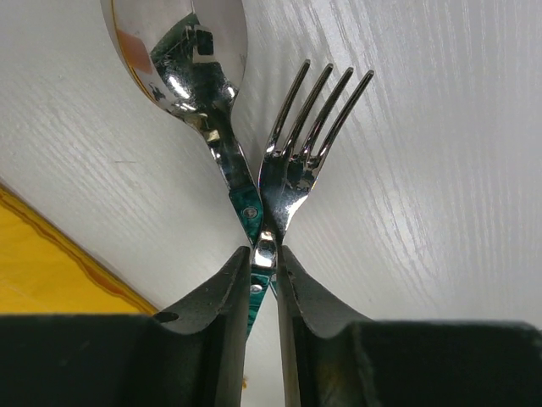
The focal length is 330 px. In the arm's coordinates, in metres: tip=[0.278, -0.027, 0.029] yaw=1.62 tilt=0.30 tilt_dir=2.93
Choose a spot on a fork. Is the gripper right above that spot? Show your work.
Fork: at (289, 174)
Going straight down, the gripper lands at: (262, 251)
Offset right in the picture ≈ 0.011 m
Offset up in the picture ≈ 0.037 m
Picture right, in the arm's axes = (cos(yaw), sin(yaw)) = (cos(1.62), sin(1.62)) = (-0.049, 0.999)
Picture up, in the arm's axes = (-sin(yaw), cos(yaw)) = (-0.999, -0.049)
Move = offset right * picture right + offset up * picture up = 0.011 * (-0.049, 0.999) + 0.037 * (-0.999, -0.049) = (-0.038, 0.009) m
New position = tip + move = (0.278, -0.027) + (-0.038, 0.009) = (0.240, -0.018) m
Distance to move = sqrt((-0.038)^2 + 0.009^2) = 0.039 m
Lined up (within 0.02 m)? 0.039 >= 0.02, so no
